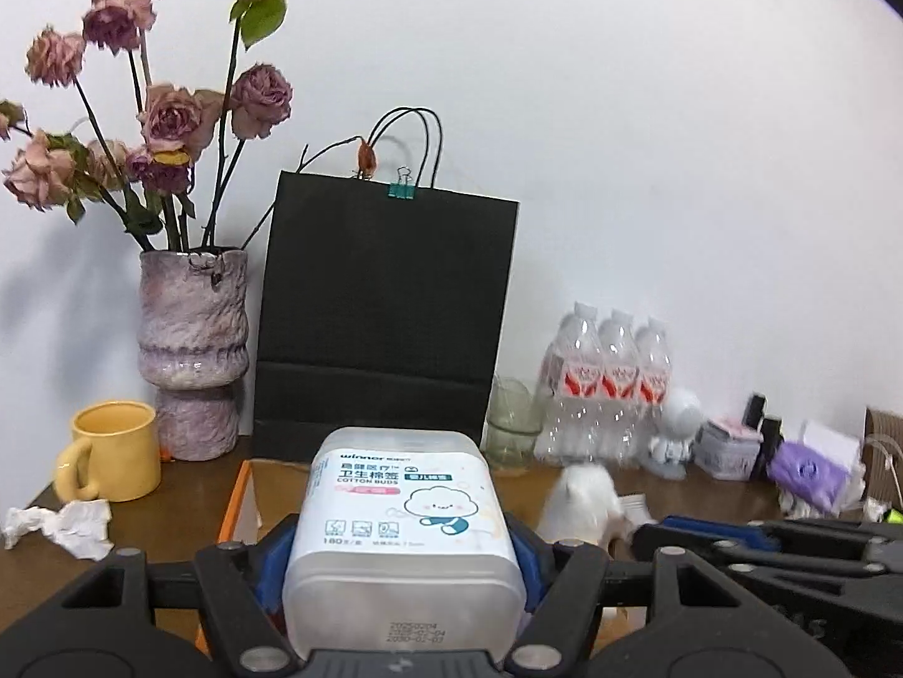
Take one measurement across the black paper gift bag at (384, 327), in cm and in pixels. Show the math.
Real size ≈ 25.3 cm
Edge pixels: (261, 312), (498, 342)
Apparent size = √((498 - 261)² + (342 - 312)²) = 239 px
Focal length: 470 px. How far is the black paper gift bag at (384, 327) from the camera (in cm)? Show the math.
Depth = focal length × real size / apparent size = 470 × 25.3 / 239 = 49.8 cm
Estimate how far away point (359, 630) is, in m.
0.11
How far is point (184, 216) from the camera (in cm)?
40.6
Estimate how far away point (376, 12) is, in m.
0.45
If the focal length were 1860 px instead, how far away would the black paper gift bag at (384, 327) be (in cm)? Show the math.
Depth = focal length × real size / apparent size = 1860 × 25.3 / 239 = 196.9 cm
